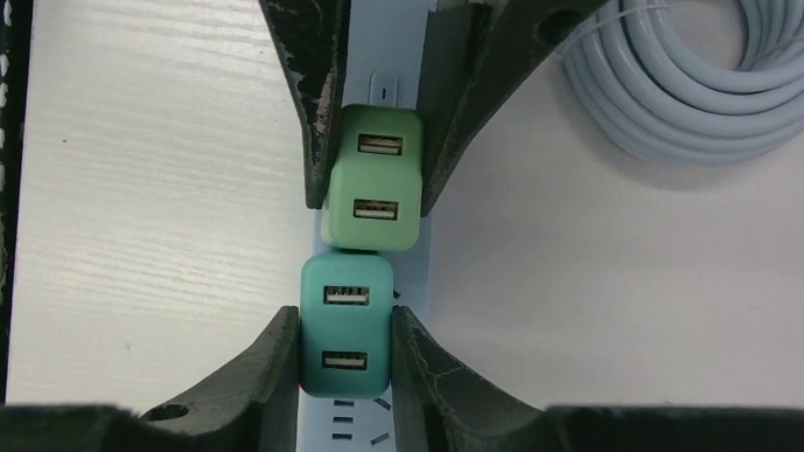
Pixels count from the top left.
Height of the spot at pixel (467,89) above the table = 105 millimetres.
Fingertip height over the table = 73 millimetres.
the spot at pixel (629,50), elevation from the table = 39 millimetres.
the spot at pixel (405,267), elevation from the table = 40 millimetres.
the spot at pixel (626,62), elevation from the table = 40 millimetres.
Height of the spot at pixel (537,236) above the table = 0 millimetres.
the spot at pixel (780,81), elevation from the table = 44 millimetres.
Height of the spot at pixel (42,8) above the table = 0 millimetres.
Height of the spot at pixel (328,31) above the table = 118 millimetres.
